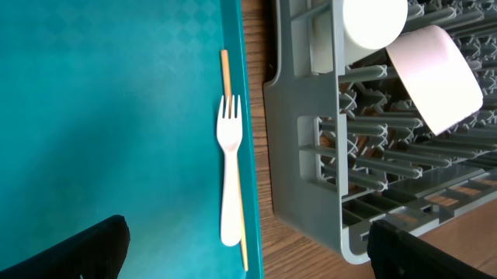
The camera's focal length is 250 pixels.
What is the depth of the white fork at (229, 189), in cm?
26.4
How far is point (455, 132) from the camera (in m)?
0.405
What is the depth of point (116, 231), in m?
0.087
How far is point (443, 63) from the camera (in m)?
0.240
